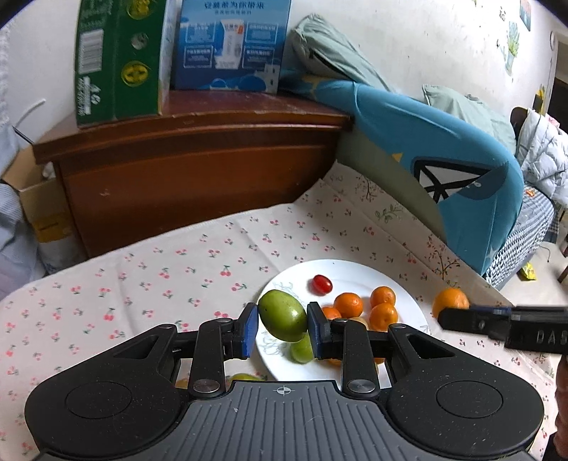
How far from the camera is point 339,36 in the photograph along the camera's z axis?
0.525 m

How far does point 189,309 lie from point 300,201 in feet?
0.878

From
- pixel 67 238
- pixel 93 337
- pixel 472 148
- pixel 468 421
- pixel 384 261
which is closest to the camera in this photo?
pixel 468 421

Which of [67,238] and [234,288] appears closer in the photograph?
[234,288]

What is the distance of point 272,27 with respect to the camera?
409mm

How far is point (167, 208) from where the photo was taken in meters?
0.371

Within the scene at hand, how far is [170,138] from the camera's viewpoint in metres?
0.306

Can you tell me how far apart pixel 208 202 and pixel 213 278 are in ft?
0.474

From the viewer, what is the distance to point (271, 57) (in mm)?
454

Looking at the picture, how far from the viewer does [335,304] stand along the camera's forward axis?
280mm

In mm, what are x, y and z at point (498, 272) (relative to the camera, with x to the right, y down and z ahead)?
(474, 61, 443)

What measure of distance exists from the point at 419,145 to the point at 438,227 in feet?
0.378

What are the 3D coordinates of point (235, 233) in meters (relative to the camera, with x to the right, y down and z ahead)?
(-0.071, -0.016, 0.378)

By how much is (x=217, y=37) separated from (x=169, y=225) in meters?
0.407

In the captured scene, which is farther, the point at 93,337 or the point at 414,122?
the point at 414,122

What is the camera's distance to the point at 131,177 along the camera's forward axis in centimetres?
31.2

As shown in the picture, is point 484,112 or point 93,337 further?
point 484,112

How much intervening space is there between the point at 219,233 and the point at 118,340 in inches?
8.05

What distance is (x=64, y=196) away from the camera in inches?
10.74

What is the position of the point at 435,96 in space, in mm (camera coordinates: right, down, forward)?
(586, -577, 787)

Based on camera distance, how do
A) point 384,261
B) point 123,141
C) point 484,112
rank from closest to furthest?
point 123,141 < point 384,261 < point 484,112

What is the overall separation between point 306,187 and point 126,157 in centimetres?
30.9

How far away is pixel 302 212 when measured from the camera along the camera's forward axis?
1.459ft
